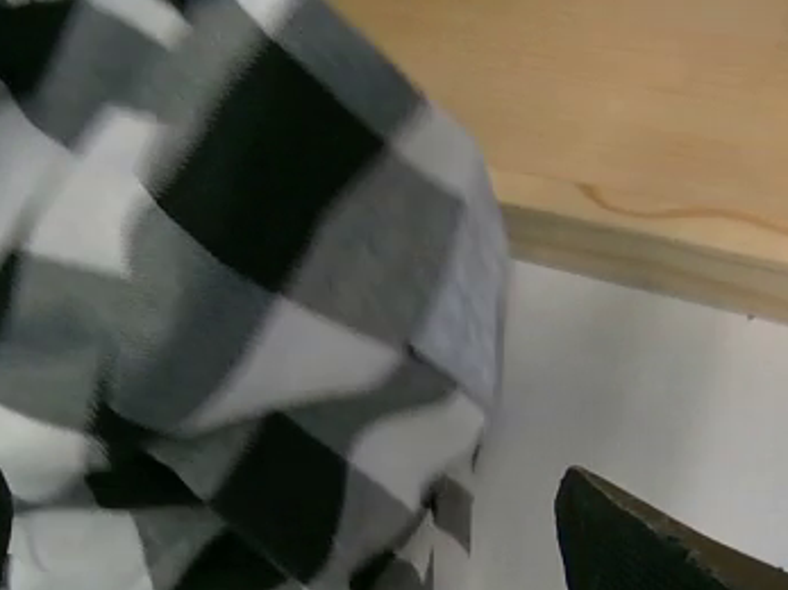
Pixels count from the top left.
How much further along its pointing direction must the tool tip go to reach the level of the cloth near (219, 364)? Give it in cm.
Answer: Roughly 3.5 cm.
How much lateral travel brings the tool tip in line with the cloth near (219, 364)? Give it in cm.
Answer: For the cloth near (219, 364): 1.3 cm left.
